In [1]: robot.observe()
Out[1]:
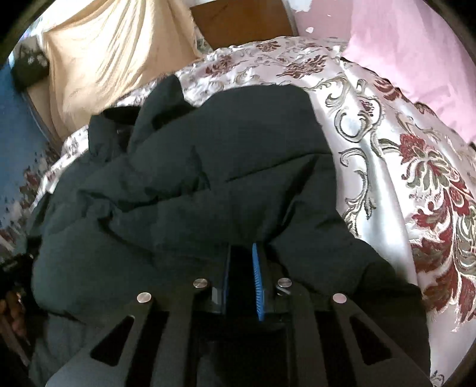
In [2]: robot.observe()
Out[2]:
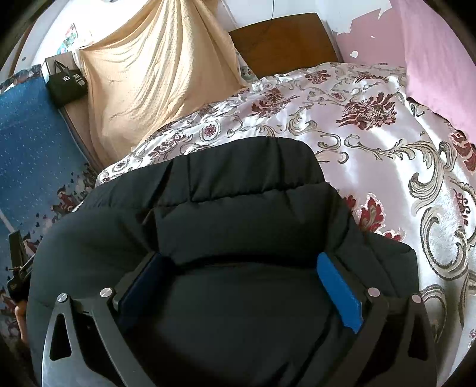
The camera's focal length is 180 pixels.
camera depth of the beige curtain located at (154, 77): 34.9 in
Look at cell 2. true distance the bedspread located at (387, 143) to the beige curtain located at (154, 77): 49.0 in
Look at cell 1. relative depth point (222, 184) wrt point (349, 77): -3.5 in
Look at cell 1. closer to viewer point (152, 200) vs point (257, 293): point (257, 293)
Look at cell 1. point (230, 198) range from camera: 4.7 in
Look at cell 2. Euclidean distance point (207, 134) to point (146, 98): 31.0 in
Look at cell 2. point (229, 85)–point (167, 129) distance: 26.0 in
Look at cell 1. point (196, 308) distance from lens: 2.4 in
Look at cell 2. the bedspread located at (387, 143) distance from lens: 7.1 in
